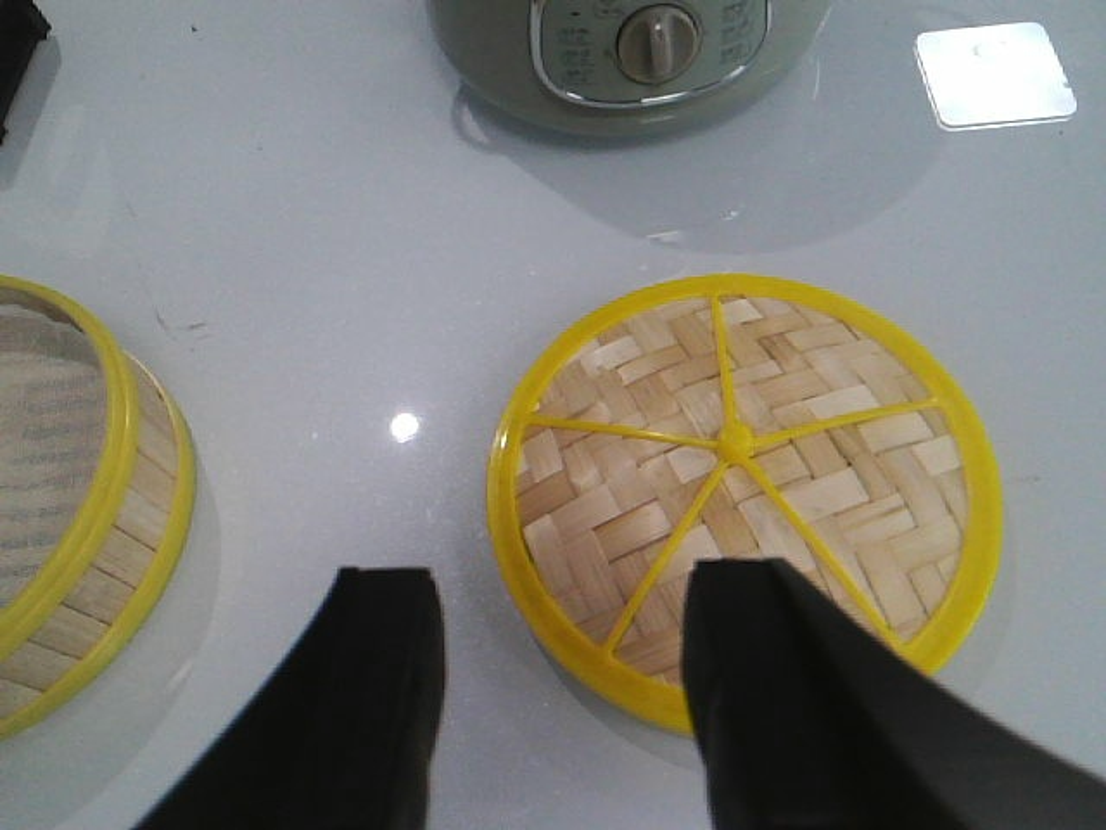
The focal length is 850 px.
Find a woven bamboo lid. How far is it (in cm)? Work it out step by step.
Position in the image: (738, 415)
Opposite edges: (496, 551), (984, 431)
Span in pixels = √((984 - 496)² + (551 - 431)²) = 503 px
Actual span ≈ 22.2 cm
Distance from the camera = focal length · actual span / span in pixels = 850 · 22.2 / 503 = 37.5 cm
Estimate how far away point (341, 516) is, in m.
0.413
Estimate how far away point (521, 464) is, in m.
0.391
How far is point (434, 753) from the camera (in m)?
0.355
